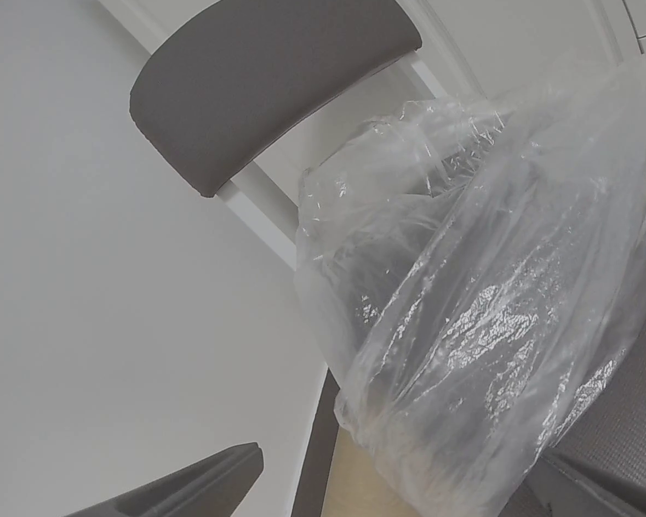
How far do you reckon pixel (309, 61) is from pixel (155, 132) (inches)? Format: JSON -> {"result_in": 7.6}
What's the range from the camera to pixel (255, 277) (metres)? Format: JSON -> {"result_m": 0.805}
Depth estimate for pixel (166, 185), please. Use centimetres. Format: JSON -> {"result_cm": 73.1}
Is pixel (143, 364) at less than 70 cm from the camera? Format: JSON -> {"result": true}
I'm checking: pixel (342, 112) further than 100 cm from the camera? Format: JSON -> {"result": false}
